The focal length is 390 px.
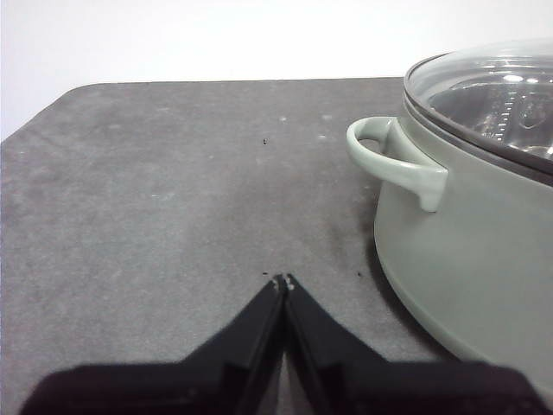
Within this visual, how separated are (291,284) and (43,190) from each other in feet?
1.270

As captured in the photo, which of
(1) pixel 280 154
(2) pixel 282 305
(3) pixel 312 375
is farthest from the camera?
(1) pixel 280 154

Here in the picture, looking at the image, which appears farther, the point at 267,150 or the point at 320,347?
the point at 267,150

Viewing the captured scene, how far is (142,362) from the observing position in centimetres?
24.2

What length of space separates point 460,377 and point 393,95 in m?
0.652

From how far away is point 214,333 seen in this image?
0.260 metres

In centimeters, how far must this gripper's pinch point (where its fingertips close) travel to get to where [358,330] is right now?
14.8

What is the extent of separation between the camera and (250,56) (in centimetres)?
72.1

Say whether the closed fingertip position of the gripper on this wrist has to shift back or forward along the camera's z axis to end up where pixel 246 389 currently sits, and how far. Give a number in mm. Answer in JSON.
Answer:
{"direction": "back", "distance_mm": 60}

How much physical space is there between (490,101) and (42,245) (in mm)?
385

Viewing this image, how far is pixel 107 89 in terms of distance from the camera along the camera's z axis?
705 millimetres

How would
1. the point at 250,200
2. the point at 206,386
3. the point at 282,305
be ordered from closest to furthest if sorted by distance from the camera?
the point at 206,386, the point at 282,305, the point at 250,200

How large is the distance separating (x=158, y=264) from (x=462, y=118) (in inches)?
10.32

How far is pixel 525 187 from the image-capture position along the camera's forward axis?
16.0 centimetres

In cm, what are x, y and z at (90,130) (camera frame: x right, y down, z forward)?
(-26.6, -10.6, 54.4)

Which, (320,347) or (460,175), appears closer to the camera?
(320,347)

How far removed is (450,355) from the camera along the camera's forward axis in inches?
9.56

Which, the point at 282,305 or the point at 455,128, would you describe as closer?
the point at 282,305

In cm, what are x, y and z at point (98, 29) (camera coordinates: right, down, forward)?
(-32.1, -31.0, 68.5)

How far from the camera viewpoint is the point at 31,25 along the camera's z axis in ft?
2.213

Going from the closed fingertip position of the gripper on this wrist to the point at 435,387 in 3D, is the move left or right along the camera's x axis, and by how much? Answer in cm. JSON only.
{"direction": "right", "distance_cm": 2.1}

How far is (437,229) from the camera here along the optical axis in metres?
0.204

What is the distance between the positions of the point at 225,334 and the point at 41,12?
0.786 m

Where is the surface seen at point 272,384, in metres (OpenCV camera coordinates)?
(-0.003, 0.047, 0.106)

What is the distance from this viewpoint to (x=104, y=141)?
1.691ft

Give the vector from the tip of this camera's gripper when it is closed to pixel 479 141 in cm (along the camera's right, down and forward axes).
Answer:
(8.7, -5.6, 4.1)

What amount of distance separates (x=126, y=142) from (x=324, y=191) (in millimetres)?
277
